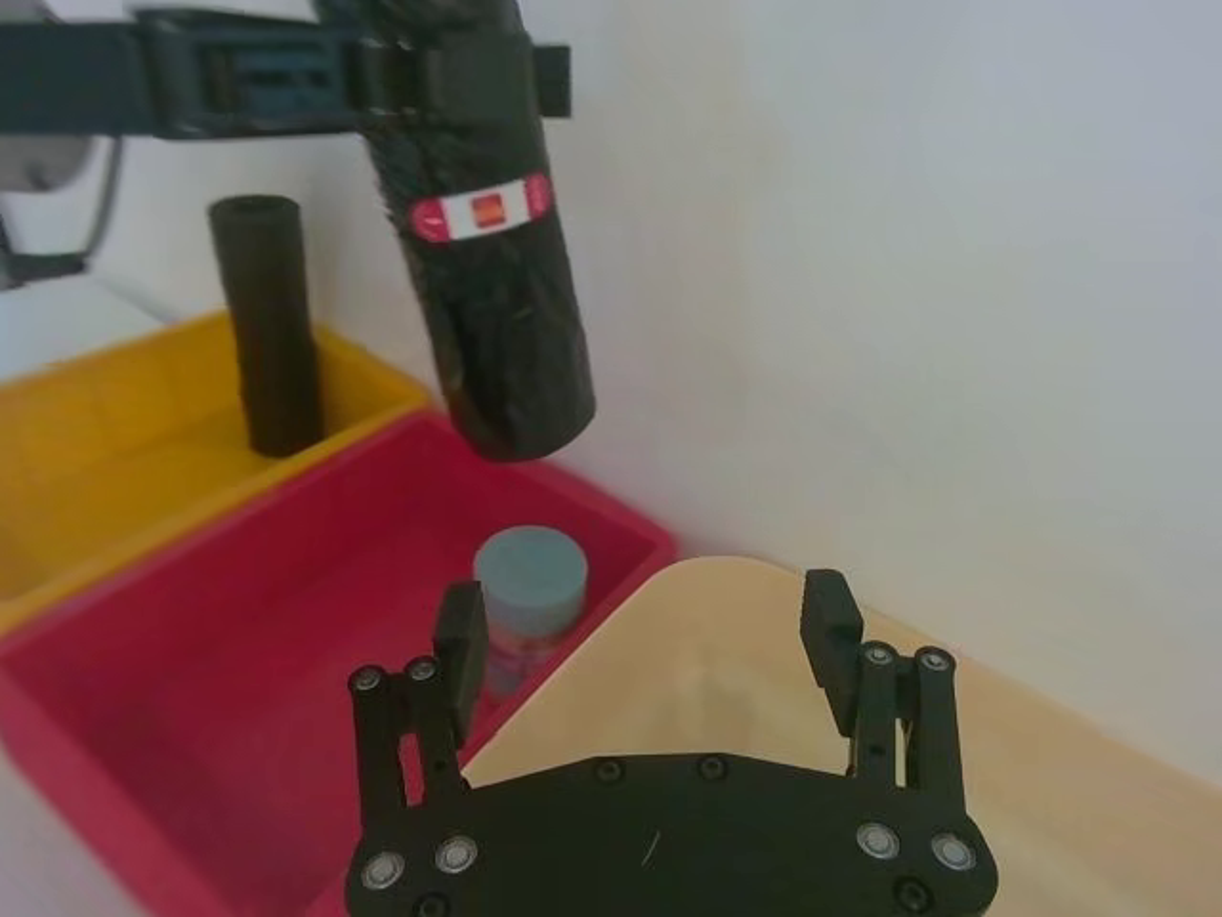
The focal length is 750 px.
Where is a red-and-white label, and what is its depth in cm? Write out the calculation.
Pixel: (472, 214)
Opposite edges: (414, 227), (551, 195)
Apparent size = sqrt((551 - 414)^2 + (227 - 195)^2) = 141 px
Actual size ≈ 3.5 cm
Distance = focal length * actual size / apparent size = 750 * 3.5 / 141 = 18.6 cm
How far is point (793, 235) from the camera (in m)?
0.29
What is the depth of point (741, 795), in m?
0.11
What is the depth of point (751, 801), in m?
0.11
